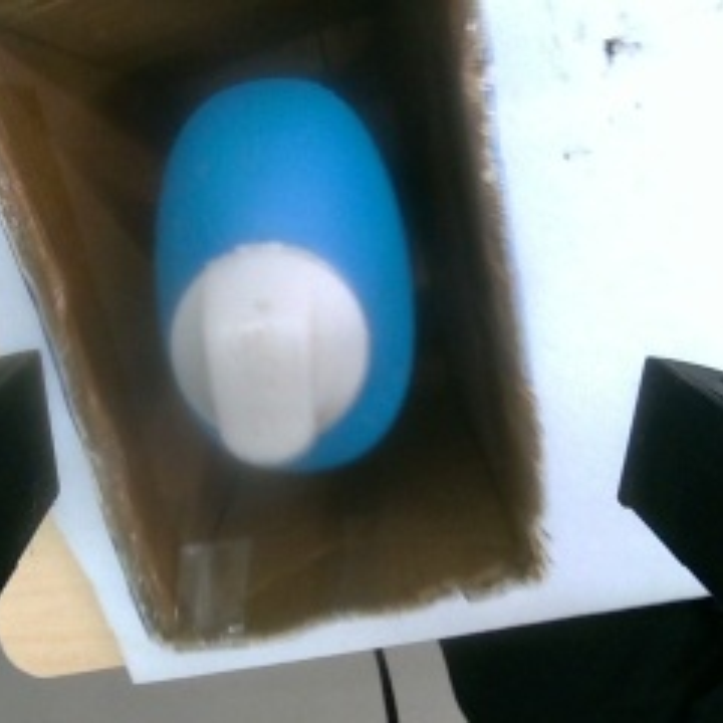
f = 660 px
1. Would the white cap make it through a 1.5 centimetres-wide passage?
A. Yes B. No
B.
